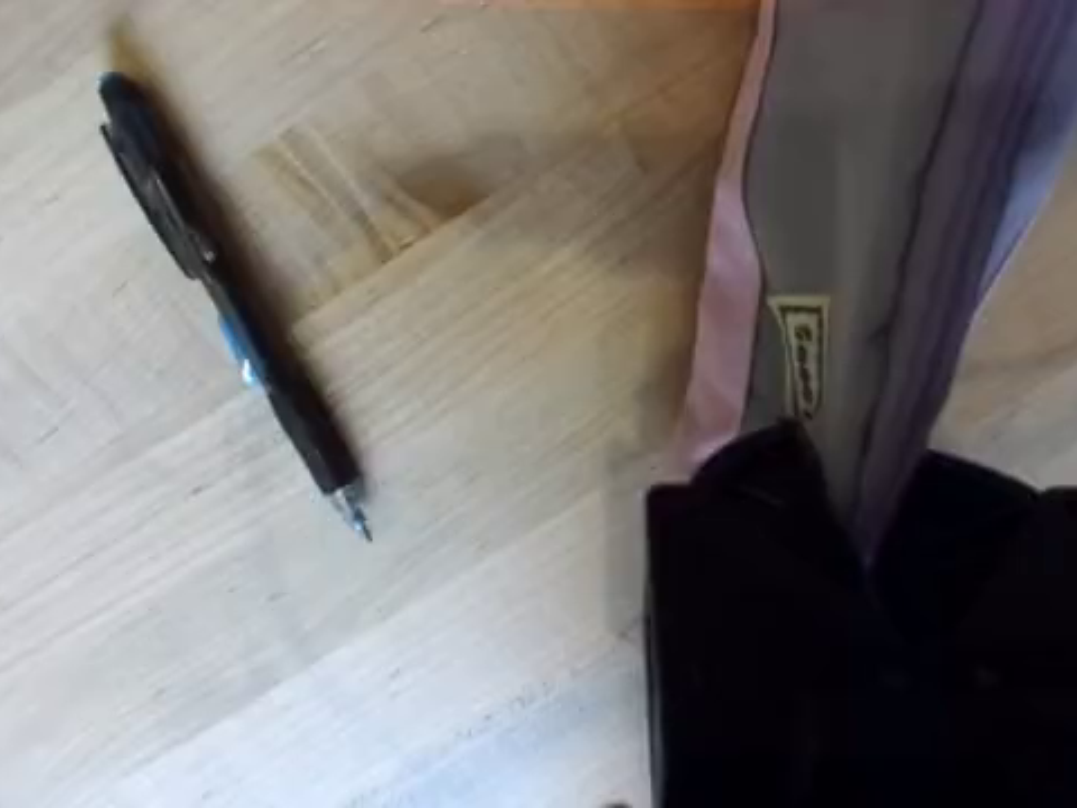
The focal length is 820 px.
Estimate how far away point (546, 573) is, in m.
0.26
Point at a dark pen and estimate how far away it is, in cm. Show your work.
Location: (162, 178)
Opposite edges: (105, 78), (364, 537)
Span in the image = sqrt((364 - 105)^2 + (537 - 78)^2) = 527 px
Actual span ≈ 14.7 cm
Distance from the camera = focal length * actual span / span in the image = 820 * 14.7 / 527 = 22.9 cm
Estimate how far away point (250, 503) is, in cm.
25.4
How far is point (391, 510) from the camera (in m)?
0.26
